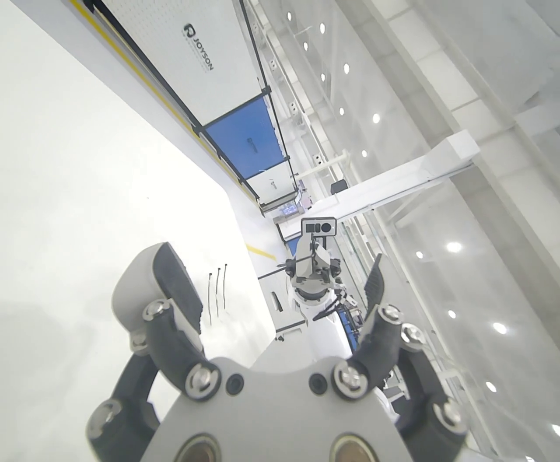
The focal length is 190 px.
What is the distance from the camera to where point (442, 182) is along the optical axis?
10.102 feet

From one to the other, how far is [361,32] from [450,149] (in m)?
2.708

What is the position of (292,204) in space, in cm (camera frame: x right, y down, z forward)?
(34.5, -63.4, 387.2)

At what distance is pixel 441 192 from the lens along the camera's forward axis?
10.341 ft

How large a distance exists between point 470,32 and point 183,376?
4189 mm

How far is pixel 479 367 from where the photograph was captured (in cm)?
346.2

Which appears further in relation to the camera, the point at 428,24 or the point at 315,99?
the point at 315,99

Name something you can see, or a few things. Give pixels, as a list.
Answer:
- tie (225, 286)

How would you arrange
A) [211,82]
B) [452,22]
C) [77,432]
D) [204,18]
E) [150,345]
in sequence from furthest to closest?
1. [452,22]
2. [211,82]
3. [204,18]
4. [77,432]
5. [150,345]

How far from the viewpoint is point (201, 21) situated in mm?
1271

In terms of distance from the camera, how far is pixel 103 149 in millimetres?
286

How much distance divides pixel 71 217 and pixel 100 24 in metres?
1.851

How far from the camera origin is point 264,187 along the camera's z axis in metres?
3.123

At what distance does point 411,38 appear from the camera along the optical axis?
9.081 ft

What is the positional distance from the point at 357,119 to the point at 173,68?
12.668ft

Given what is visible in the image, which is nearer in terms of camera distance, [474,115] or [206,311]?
[206,311]

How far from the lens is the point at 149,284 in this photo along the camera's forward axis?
80 millimetres

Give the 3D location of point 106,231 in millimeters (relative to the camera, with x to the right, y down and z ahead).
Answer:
(-212, -6, 246)
